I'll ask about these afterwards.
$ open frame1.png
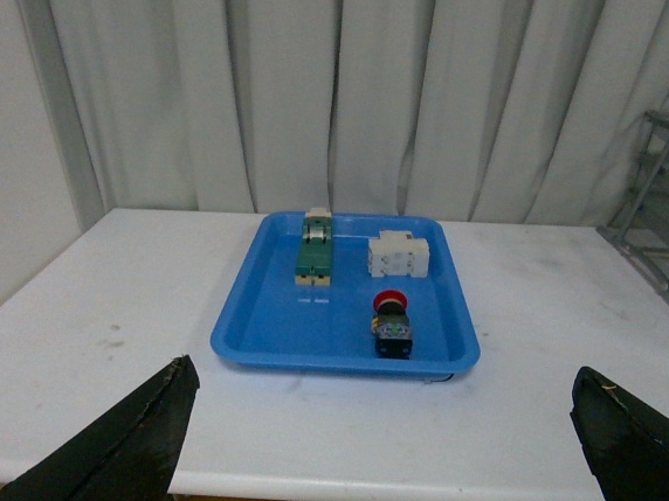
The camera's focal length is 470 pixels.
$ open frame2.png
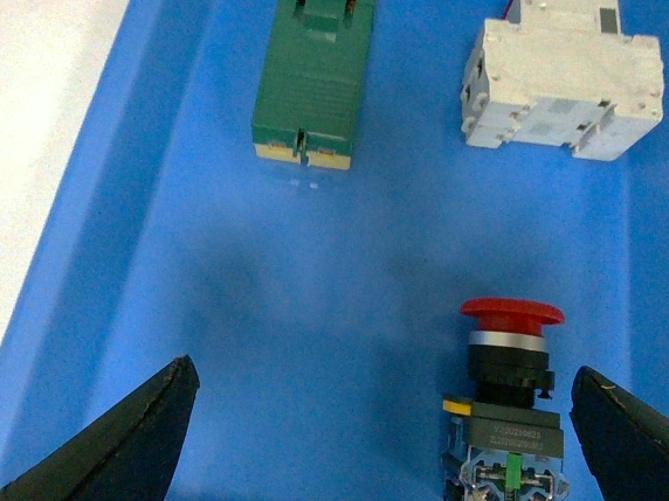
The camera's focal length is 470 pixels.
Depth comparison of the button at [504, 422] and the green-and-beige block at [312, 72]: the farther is the green-and-beige block.
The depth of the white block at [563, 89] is 19.2 centimeters.
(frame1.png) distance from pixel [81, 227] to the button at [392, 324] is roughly 50.9 centimeters
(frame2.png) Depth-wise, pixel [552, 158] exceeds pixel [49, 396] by 5.9 centimeters.
